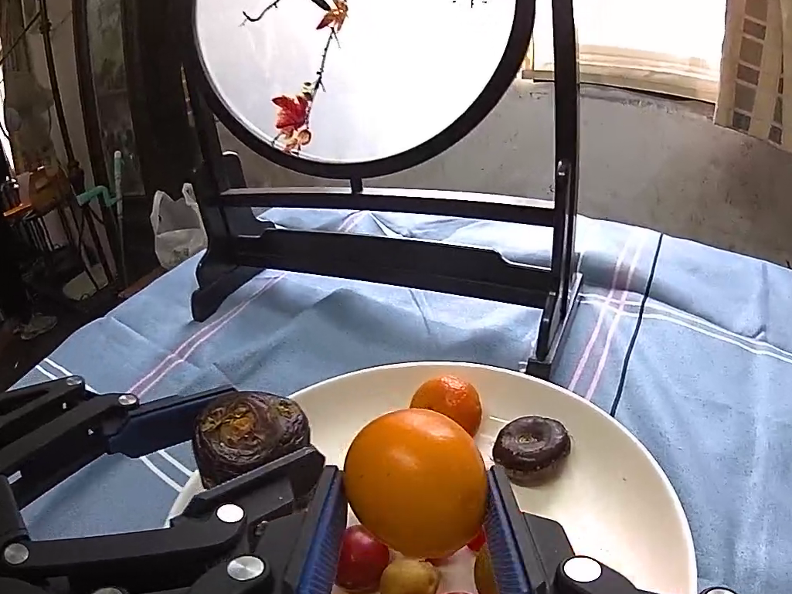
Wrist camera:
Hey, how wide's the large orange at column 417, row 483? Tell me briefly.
Around 1.3 inches, I'd say.
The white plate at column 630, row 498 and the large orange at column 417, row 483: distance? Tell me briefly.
Approximately 6.5 inches.
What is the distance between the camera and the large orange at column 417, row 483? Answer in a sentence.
It's roughly 4.1 inches from the lens.
